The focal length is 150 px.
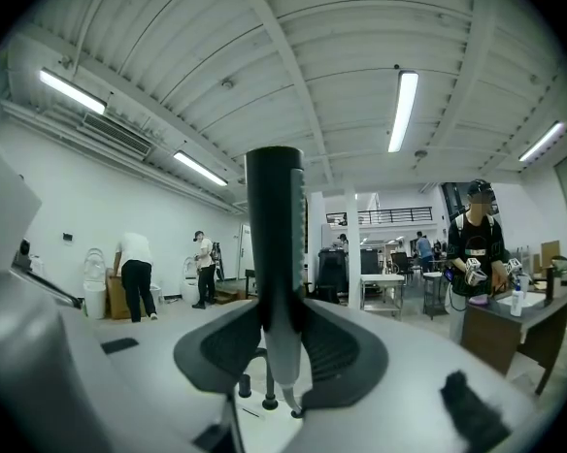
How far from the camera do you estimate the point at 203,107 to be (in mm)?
1495

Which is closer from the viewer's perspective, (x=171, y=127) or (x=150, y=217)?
(x=171, y=127)

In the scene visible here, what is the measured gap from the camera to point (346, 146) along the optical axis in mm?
2235

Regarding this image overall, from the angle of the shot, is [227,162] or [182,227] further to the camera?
[182,227]

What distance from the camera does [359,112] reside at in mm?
1536

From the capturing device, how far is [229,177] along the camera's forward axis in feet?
10.889

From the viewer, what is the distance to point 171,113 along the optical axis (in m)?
1.457

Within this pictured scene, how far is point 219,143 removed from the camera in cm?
221.4

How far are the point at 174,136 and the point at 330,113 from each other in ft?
8.123

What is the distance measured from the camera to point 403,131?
1337mm

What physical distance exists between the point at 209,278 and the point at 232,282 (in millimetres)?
1789

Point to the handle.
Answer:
[275, 243]

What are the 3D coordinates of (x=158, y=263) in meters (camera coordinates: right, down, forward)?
(-2.810, 0.827, 2.663)

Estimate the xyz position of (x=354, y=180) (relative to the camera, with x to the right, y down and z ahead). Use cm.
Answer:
(155.0, -99.4, 294.2)

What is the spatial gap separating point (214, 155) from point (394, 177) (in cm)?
361.5

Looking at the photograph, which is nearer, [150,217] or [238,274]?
[150,217]

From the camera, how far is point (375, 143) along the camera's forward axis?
79.84 inches

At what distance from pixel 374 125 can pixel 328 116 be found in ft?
2.326
